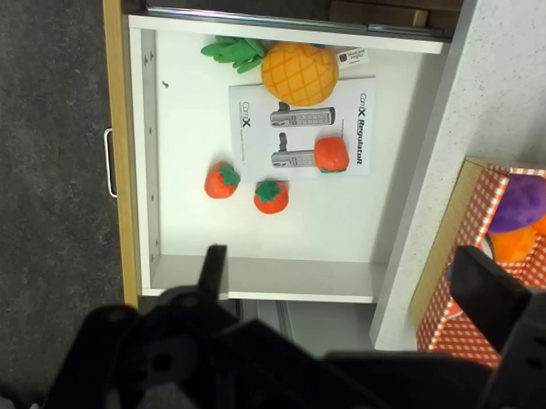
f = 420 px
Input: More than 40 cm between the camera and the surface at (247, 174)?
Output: yes
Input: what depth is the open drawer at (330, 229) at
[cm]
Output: That's 68.7 cm.
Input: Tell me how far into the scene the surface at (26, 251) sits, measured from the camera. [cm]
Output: I'd estimate 148.7 cm.
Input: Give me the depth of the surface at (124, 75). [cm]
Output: Maybe 45.7 cm.
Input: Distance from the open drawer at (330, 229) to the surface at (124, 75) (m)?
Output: 0.392 m
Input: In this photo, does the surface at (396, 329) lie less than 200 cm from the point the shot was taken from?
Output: yes
